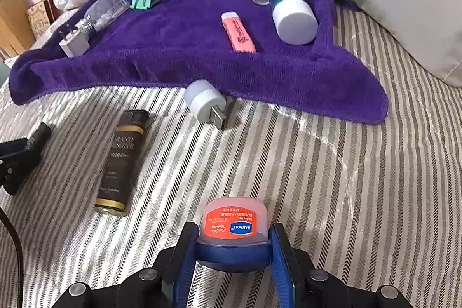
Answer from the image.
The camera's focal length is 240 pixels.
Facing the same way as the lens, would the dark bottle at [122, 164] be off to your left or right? left
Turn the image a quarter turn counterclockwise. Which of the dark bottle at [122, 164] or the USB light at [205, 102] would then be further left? the USB light
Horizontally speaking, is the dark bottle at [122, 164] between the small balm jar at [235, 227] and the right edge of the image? no
